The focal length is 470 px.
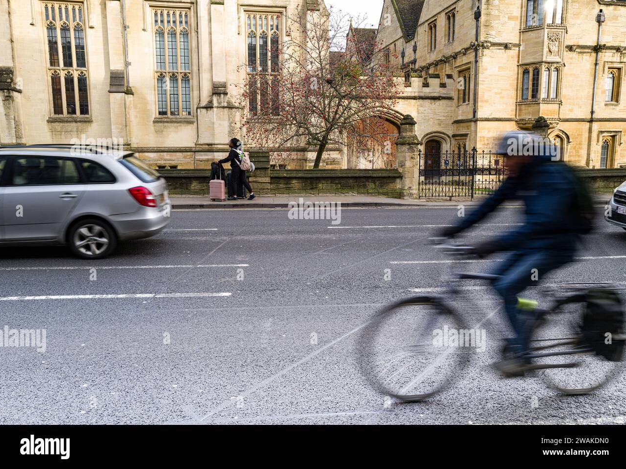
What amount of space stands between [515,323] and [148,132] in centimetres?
2554

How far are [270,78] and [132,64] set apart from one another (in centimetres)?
757

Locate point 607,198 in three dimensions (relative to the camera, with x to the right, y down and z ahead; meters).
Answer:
(11.01, -1.34, 17.68)

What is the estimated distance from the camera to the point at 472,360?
4.08 meters

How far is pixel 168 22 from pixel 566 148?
2583cm

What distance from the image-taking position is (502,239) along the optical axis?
11.2ft

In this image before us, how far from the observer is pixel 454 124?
3247 centimetres

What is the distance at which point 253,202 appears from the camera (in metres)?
15.7

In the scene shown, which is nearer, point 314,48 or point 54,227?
point 54,227

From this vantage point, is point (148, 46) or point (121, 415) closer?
point (121, 415)

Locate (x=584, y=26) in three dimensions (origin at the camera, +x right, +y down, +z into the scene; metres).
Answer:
(17.20, -13.23, 30.04)

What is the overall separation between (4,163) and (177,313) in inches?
186

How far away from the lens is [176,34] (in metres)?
26.0

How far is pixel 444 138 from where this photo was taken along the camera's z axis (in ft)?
108

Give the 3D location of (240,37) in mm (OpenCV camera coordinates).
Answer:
(-3973, -10833, 26059)

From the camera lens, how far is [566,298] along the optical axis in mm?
3328

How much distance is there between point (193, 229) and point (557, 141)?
28216 millimetres

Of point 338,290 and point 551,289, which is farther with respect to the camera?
point 338,290

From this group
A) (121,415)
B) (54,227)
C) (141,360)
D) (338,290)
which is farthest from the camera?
(54,227)

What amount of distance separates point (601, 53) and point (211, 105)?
25.1 metres

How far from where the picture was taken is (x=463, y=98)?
31640mm

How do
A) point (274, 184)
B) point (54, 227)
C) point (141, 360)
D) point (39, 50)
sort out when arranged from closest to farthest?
point (141, 360)
point (54, 227)
point (274, 184)
point (39, 50)

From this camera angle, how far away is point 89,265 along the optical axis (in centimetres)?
746
